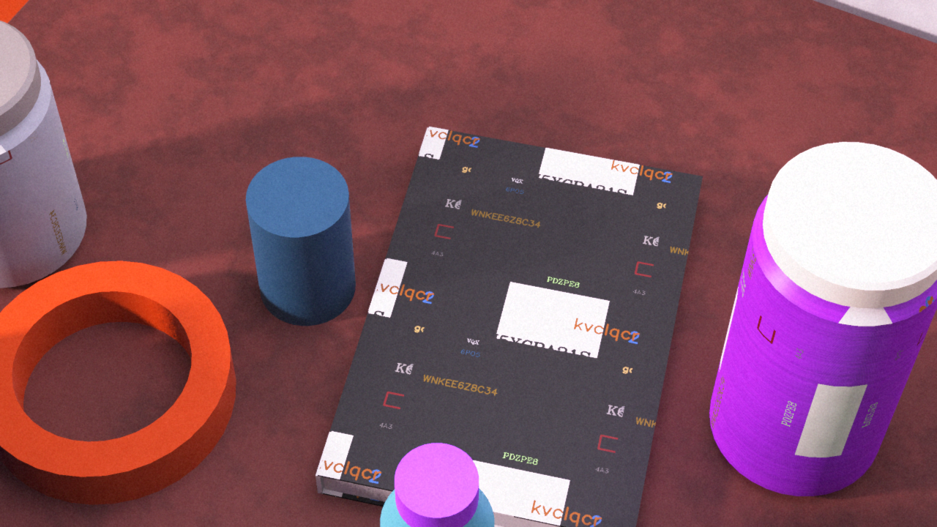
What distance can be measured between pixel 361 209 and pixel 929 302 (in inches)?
11.52

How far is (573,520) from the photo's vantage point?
691 mm

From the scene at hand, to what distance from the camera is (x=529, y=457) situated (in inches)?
27.85

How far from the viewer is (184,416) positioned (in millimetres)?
709

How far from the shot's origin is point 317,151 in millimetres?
825

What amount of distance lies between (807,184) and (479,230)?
198mm

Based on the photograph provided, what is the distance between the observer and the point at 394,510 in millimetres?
613

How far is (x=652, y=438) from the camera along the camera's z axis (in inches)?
28.09

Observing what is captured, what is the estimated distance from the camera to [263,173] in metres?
0.731

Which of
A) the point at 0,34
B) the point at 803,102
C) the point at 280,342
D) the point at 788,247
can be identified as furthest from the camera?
the point at 803,102

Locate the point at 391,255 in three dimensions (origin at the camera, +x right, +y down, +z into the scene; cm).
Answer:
(-3.5, -0.4, 76.9)

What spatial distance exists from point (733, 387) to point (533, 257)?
0.414ft

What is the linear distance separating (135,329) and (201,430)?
0.078m

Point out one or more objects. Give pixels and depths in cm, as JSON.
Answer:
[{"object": "jar", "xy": [826, 318], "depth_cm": 60.8}]

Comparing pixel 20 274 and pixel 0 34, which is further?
pixel 20 274

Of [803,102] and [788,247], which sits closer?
[788,247]

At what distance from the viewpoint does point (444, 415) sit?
28.31 inches

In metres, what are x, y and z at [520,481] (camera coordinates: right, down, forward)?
(0.022, 0.090, 0.701)
